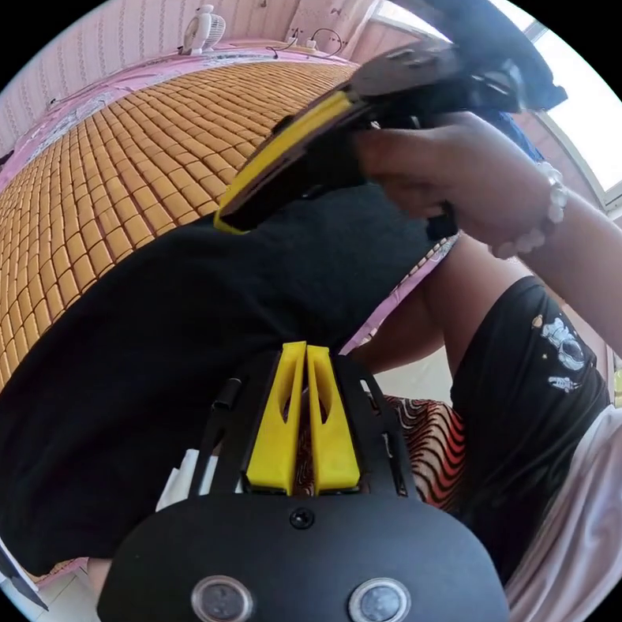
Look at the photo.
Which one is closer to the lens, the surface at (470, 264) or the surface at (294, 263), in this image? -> the surface at (294, 263)
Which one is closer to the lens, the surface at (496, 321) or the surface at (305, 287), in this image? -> the surface at (305, 287)
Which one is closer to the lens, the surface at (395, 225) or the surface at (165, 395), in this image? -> the surface at (165, 395)
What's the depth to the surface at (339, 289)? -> 19.1 centimetres
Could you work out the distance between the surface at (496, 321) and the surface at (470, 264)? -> 10.8 centimetres
